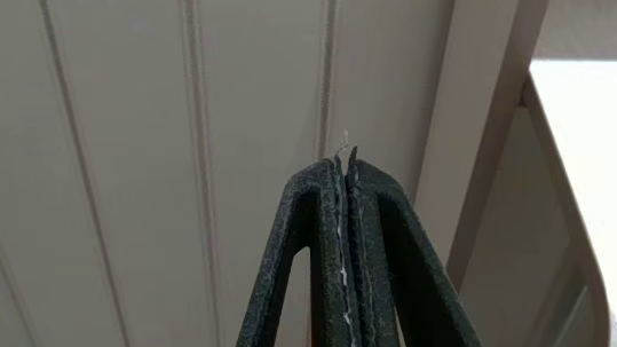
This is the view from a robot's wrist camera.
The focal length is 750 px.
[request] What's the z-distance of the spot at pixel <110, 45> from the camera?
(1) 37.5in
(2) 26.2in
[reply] (2)
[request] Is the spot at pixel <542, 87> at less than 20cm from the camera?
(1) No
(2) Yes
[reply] (1)
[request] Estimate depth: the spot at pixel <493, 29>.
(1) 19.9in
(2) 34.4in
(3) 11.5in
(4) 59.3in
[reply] (1)
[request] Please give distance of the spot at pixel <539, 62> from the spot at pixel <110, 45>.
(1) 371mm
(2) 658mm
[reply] (1)
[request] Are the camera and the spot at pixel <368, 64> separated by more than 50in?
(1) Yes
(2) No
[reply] (2)
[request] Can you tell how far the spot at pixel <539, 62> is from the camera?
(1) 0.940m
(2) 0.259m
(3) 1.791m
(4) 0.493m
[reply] (4)
